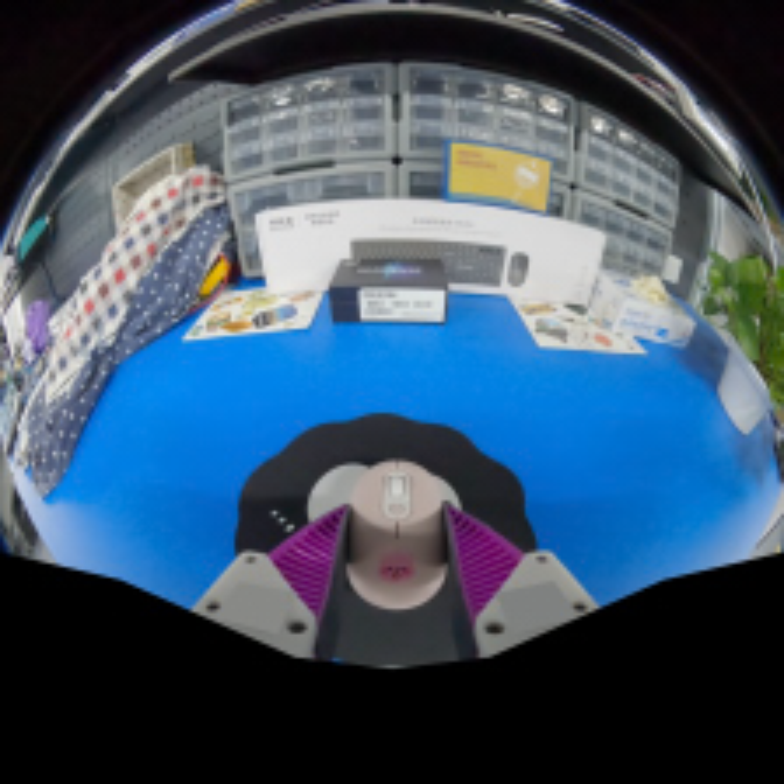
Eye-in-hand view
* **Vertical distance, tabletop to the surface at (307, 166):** 20.4 centimeters
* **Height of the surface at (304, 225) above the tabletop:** 11.4 centimeters
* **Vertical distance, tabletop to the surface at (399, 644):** 0.0 centimeters
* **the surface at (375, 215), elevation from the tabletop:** 12.1 centimeters
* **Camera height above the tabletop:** 20.6 centimeters
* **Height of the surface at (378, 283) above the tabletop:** 5.2 centimeters
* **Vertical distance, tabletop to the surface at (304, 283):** 1.9 centimeters
